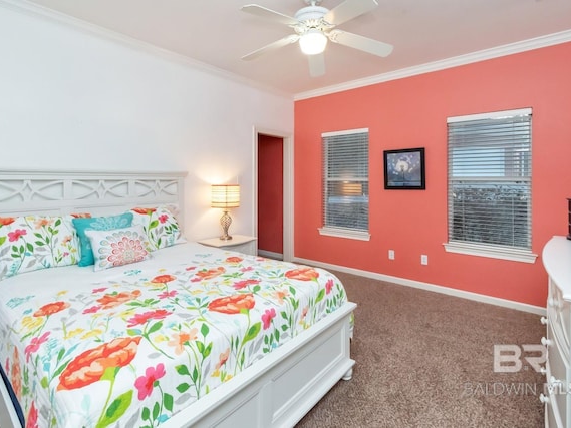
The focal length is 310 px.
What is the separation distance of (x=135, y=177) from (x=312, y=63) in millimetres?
2033

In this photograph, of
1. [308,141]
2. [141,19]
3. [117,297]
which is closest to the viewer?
[117,297]

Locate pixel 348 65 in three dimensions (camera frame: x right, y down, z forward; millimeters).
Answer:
(757, -1763, 3661)

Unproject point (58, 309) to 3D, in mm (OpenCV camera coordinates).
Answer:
(-1087, 459, 1547)

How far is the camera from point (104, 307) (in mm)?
1547

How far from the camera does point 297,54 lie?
3.37 m

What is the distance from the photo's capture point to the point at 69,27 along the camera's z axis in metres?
2.76

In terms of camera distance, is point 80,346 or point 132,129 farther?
point 132,129

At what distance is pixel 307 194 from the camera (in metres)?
5.00

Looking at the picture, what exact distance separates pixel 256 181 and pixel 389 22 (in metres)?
2.60

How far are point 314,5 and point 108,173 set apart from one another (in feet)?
7.57

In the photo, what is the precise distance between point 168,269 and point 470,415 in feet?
6.86

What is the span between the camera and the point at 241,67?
12.4 ft

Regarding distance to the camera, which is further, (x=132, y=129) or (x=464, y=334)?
(x=132, y=129)

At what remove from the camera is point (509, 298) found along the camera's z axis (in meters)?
3.19

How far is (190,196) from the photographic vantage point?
374 centimetres

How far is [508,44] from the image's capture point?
3.04m

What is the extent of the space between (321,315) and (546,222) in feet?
8.66

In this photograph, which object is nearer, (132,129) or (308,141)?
(132,129)

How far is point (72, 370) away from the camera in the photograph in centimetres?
108

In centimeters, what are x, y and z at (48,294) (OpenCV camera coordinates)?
(-129, 44, 176)

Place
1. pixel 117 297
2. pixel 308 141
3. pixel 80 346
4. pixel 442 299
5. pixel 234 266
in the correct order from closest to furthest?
pixel 80 346 → pixel 117 297 → pixel 234 266 → pixel 442 299 → pixel 308 141

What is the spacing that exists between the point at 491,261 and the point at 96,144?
4169 mm
